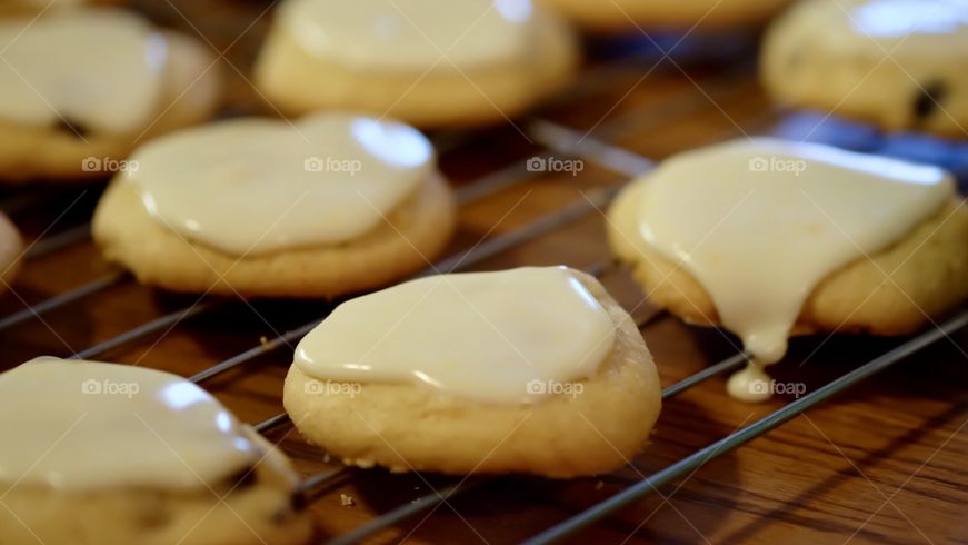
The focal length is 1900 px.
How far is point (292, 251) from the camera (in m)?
0.33
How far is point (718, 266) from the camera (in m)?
0.32
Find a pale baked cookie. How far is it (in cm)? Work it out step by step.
Location: (478, 377)
Endpoints: (288, 380), (658, 377)
Size in pixels = √((658 - 288)² + (380 - 377)²) = 370 px
True size ≈ 5.6 cm
Depth = focal length × true size / size in pixels = 1900 × 5.6 / 370 = 28.8 cm
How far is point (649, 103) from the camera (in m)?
0.42
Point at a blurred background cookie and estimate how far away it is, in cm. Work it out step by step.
Location: (415, 45)
Endpoints: (266, 42), (577, 49)
Size in pixels = √((577 - 266)² + (49 - 42)²) = 311 px
True size ≈ 6.6 cm
Depth = focal length × true size / size in pixels = 1900 × 6.6 / 311 = 40.3 cm
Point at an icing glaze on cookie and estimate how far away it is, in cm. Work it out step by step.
Location: (467, 335)
Endpoints: (298, 346), (614, 328)
Size in pixels = √((614 - 298)² + (346 - 328)²) = 317 px
True size ≈ 4.8 cm
Depth = focal length × true size / size in pixels = 1900 × 4.8 / 317 = 28.8 cm
